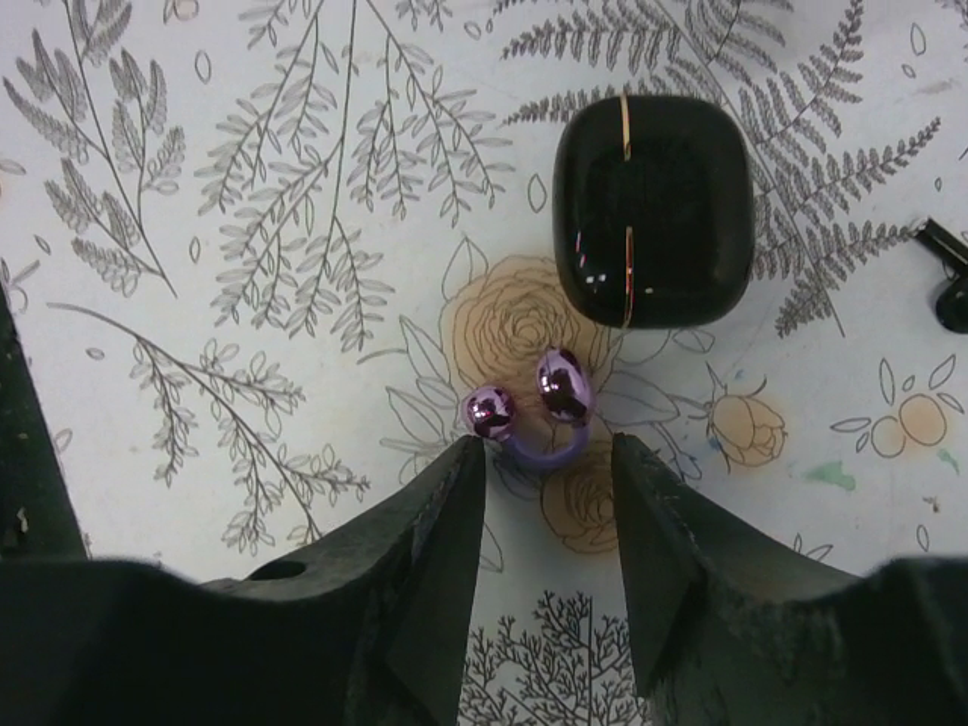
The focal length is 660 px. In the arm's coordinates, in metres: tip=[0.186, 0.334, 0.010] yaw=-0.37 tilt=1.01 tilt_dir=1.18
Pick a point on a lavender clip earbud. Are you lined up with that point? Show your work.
Lavender clip earbud: at (564, 389)
Spot straight below the gripper: (546, 451)
Gap right in the image ≈ 0.004 m
Gap up in the image ≈ 0.014 m
Image right, in the arm's axes = (cos(yaw), sin(yaw)) = (cos(-0.37), sin(-0.37)) = (0.932, -0.362)
Image up, in the arm's axes = (-sin(yaw), cos(yaw)) = (0.362, 0.932)
Move = gap right × image right + gap up × image up = 0.004 × (0.932, -0.362) + 0.014 × (0.362, 0.932) = (0.009, 0.012) m
Target = tip + move = (0.186, 0.334) + (0.009, 0.012) = (0.195, 0.346) m
Length of the move = √(0.009² + 0.012²) = 0.015 m
Lined up (within 0.02 m)? 0.015 < 0.02, so yes
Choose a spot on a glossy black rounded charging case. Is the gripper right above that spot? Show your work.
Glossy black rounded charging case: at (670, 192)
Spot straight below the gripper: (546, 451)
Gap right in the image ≈ 0.026 m
Gap up in the image ≈ 0.054 m
Image right, in the arm's axes = (cos(yaw), sin(yaw)) = (cos(-0.37), sin(-0.37)) = (0.932, -0.362)
Image up, in the arm's axes = (-sin(yaw), cos(yaw)) = (0.362, 0.932)
Move = gap right × image right + gap up × image up = 0.026 × (0.932, -0.362) + 0.054 × (0.362, 0.932) = (0.044, 0.041) m
Target = tip + move = (0.186, 0.334) + (0.044, 0.041) = (0.230, 0.375) m
Length of the move = √(0.044² + 0.041²) = 0.060 m
Lined up (within 0.02 m)? 0.060 ≥ 0.02, so no
